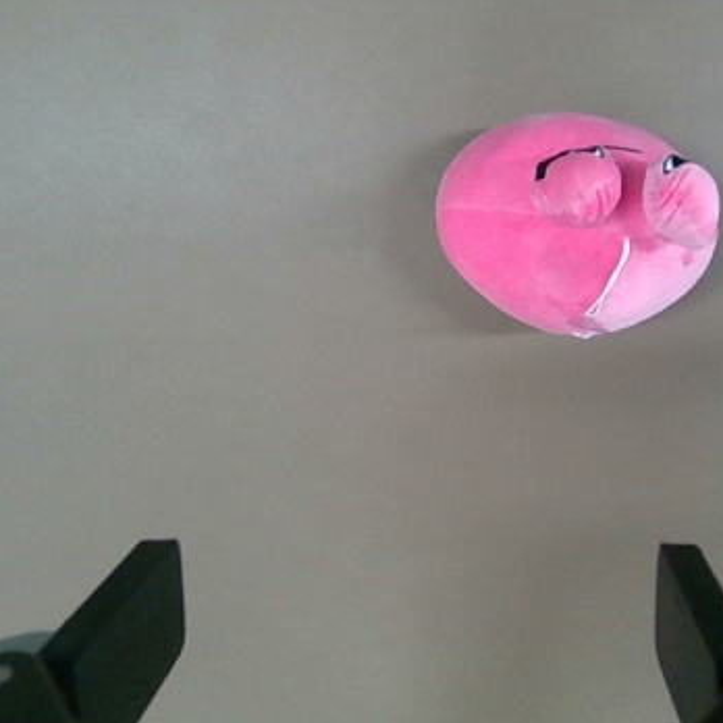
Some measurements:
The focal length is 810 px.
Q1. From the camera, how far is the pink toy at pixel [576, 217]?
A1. 44.1 cm.

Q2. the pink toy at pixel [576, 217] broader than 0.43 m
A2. No.

